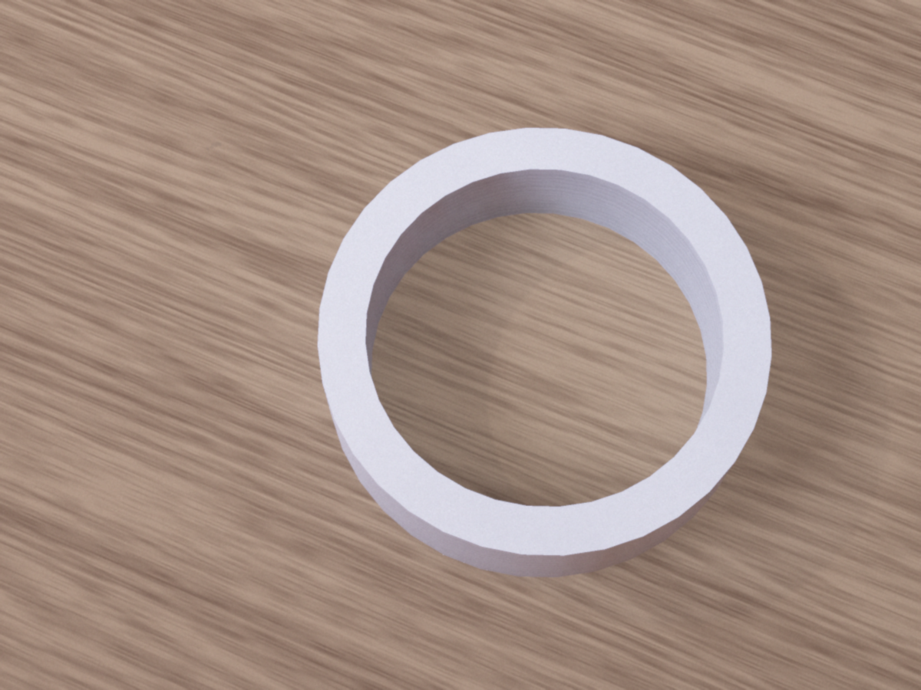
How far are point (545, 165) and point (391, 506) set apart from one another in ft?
0.269

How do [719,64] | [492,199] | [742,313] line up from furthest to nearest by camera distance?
[719,64] > [492,199] > [742,313]

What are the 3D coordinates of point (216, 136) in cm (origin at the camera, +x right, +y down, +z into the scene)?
(-5.8, -5.0, 37.6)

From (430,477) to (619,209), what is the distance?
0.257 feet

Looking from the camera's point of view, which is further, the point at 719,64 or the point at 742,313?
the point at 719,64

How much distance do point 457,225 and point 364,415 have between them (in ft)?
0.192

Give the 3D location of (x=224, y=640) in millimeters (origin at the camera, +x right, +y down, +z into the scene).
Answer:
(-50, 63, 338)

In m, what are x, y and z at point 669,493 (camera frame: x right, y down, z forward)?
(0.043, 0.030, 0.324)

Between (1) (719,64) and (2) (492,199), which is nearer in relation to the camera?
(2) (492,199)

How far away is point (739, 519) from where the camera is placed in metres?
0.346

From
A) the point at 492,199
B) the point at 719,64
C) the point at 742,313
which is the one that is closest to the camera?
the point at 742,313

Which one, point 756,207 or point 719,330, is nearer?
point 719,330

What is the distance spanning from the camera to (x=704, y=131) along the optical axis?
0.377m

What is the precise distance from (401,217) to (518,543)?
0.249 feet

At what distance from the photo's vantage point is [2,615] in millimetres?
339

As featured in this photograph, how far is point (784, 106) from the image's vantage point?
14.92 inches

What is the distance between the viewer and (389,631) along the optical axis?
0.338m

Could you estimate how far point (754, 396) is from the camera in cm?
33.0

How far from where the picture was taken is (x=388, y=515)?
34.7 centimetres

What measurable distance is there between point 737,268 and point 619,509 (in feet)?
0.195

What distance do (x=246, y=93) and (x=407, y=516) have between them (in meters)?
0.116

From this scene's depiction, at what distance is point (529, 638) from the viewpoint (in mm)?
338

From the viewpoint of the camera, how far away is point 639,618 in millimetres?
339
